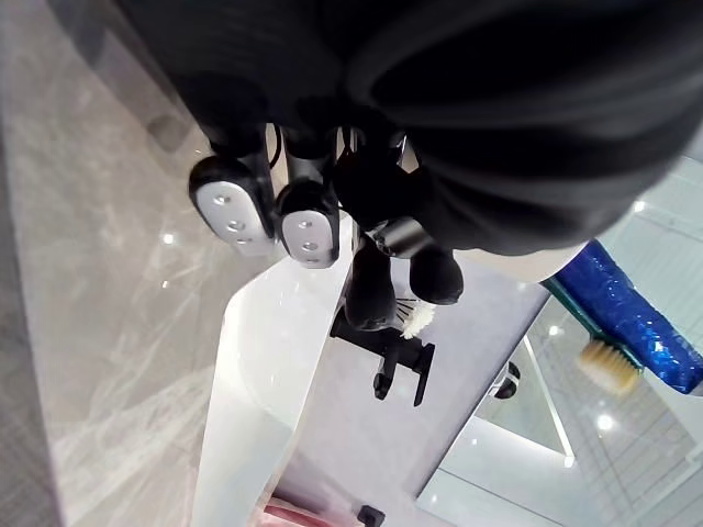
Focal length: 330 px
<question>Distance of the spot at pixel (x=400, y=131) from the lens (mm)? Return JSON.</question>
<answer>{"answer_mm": 83}</answer>
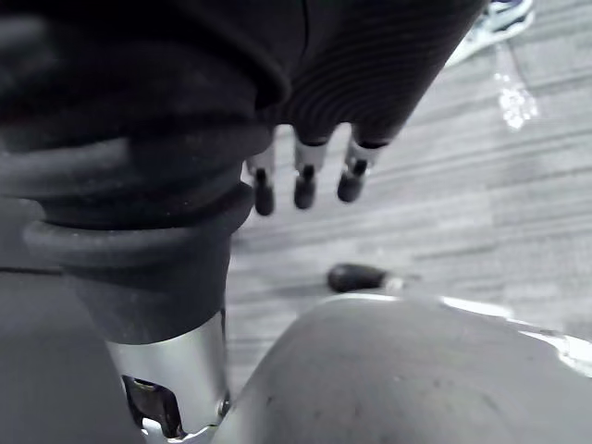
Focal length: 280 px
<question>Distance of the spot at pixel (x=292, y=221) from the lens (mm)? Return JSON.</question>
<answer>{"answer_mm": 566}</answer>
